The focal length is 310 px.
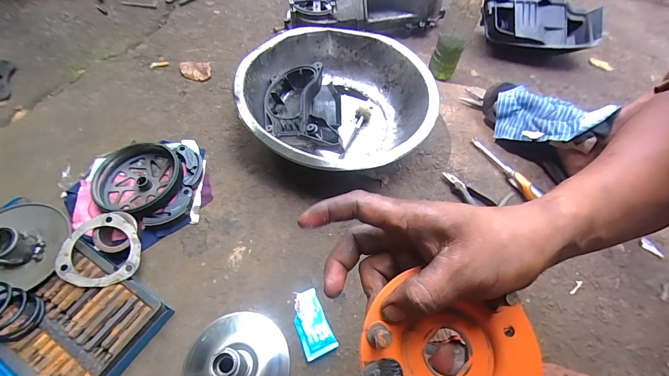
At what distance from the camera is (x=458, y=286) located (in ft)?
0.577

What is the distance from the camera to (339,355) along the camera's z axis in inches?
16.94

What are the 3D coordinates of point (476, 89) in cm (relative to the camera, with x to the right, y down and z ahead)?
(33.3, -23.1, 73.9)

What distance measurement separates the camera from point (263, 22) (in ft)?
2.821

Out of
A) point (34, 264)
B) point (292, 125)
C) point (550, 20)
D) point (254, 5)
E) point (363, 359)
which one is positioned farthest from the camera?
point (254, 5)

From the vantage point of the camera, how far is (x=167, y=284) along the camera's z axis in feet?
1.522

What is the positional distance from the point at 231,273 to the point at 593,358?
540 mm

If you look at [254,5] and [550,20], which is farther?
[254,5]

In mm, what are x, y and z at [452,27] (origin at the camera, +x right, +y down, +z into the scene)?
(245, -332, 654)

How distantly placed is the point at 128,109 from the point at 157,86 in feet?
0.284

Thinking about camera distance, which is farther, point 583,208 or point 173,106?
point 173,106

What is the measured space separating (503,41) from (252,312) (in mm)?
812

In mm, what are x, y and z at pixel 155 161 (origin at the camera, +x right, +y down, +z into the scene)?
(-323, -47, 566)

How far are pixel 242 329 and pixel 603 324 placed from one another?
1.758 feet

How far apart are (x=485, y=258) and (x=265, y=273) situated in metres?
0.370

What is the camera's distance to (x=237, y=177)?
0.571 metres

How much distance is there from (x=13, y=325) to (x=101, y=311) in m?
0.099

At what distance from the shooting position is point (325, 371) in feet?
1.377

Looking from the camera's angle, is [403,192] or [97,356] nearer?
[97,356]

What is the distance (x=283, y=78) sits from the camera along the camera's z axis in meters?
0.643

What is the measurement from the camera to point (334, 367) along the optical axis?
423 millimetres

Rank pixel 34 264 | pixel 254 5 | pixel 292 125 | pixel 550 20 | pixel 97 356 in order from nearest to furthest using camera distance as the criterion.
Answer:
pixel 97 356
pixel 34 264
pixel 292 125
pixel 550 20
pixel 254 5

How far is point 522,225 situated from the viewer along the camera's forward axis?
0.614 ft
